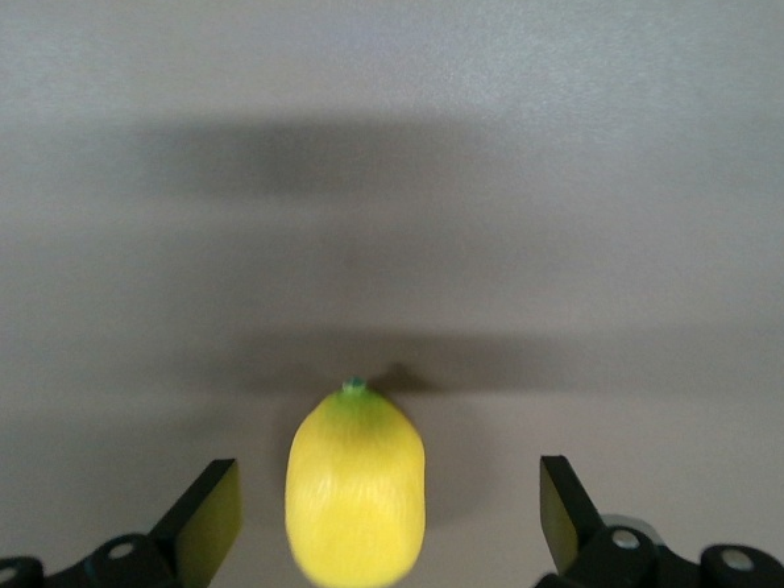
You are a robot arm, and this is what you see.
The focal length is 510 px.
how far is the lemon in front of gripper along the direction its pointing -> 3 cm
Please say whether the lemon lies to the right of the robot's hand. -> No
